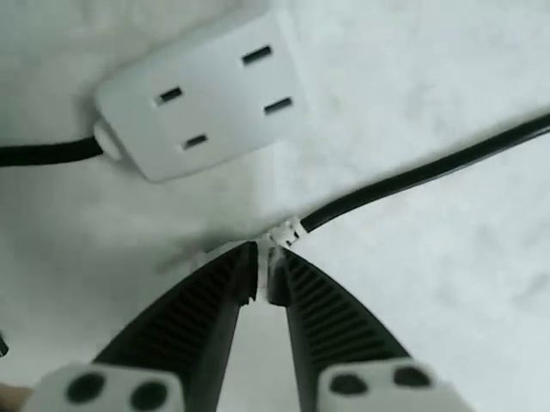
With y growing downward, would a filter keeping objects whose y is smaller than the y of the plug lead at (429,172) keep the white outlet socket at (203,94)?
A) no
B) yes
B) yes
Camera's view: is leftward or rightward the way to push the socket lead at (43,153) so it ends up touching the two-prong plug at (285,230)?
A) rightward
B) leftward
A) rightward
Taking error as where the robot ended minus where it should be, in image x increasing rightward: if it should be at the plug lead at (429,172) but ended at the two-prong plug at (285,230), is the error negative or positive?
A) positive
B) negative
B) negative
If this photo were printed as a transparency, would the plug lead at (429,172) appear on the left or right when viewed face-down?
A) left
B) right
A) left
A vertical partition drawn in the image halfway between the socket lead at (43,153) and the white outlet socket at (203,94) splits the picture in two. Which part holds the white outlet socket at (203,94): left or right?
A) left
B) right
B) right
